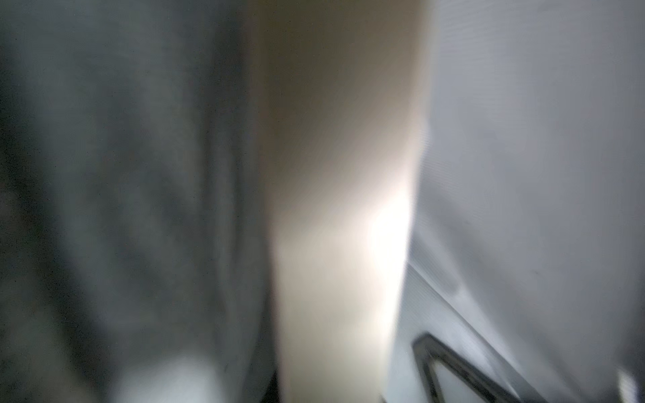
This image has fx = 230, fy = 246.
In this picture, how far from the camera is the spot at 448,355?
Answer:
About 14.3 cm.
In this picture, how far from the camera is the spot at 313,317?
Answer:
About 7.6 cm.
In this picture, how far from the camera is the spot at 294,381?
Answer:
About 6.6 cm.
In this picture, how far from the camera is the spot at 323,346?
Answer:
About 7.6 cm.
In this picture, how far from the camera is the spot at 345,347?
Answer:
About 8.1 cm.
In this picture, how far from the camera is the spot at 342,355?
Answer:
About 7.8 cm.
